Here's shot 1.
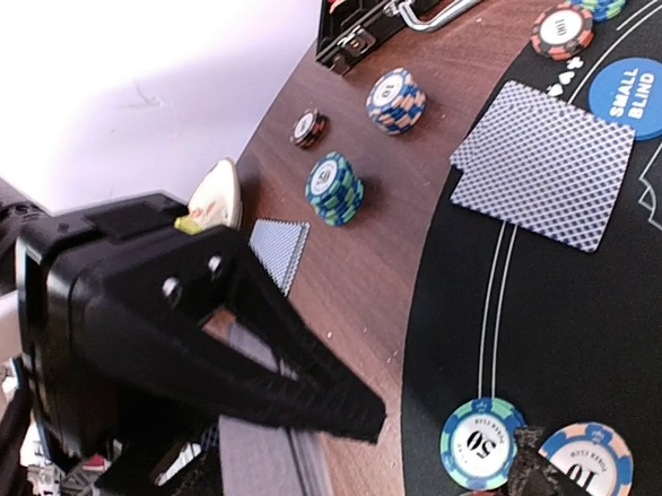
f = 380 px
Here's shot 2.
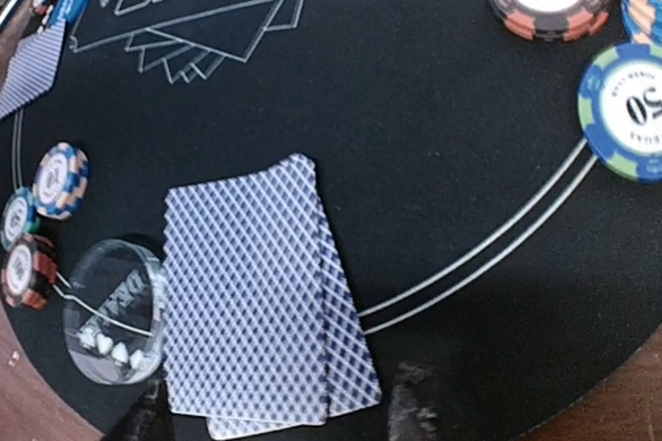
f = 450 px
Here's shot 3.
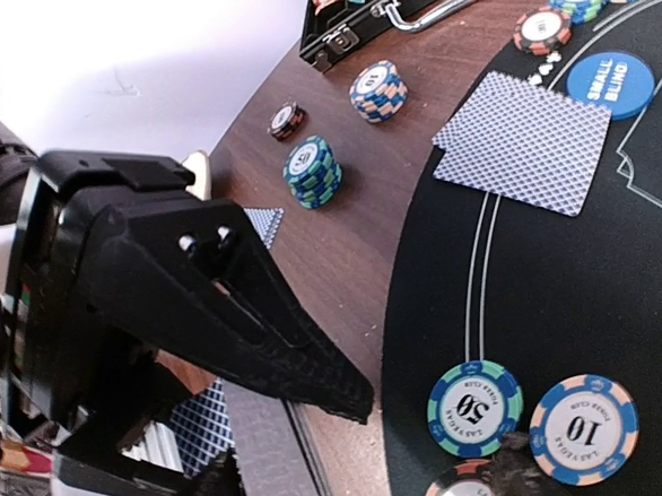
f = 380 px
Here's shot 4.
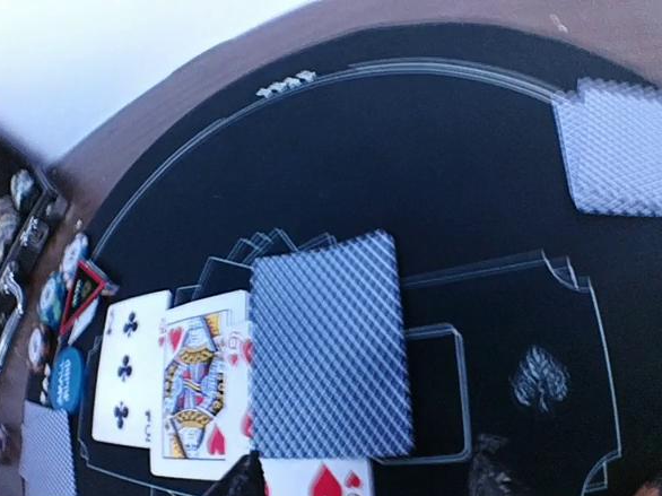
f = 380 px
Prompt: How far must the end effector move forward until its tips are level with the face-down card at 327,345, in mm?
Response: 57 mm

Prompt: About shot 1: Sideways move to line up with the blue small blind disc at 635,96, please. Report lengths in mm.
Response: right 127 mm

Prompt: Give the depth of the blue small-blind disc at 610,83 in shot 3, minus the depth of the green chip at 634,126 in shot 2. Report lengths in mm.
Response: 62 mm

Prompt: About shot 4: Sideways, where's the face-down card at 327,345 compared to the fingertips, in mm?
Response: left 14 mm

